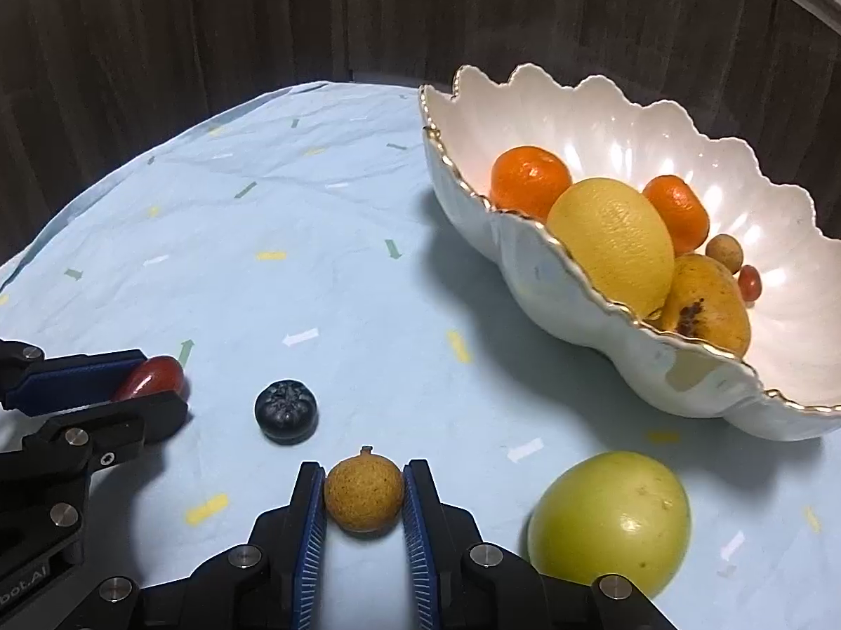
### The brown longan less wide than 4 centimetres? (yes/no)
yes

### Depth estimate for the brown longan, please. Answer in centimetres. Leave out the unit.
10.5

